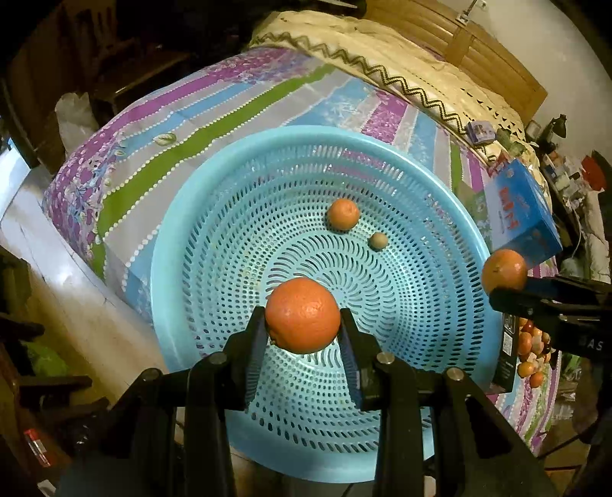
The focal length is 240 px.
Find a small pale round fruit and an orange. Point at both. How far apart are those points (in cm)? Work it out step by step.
Small pale round fruit: at (378, 241), depth ≈ 31.6 cm
Orange: at (301, 314), depth ≈ 9.9 cm
Difference across the image ≈ 11.2 cm
Depth difference = 31.6 − 9.9 = 21.7 cm
Straight-line distance = √(difference across the image² + depth difference²) = √(11.2² + 21.7²) = 24.4 cm
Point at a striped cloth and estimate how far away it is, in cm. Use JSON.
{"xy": [191, 126], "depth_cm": 33.6}
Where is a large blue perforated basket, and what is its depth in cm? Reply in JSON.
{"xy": [183, 275], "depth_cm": 15.6}
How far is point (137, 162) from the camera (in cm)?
27.4
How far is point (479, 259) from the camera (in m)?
0.234
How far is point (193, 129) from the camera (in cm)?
33.5
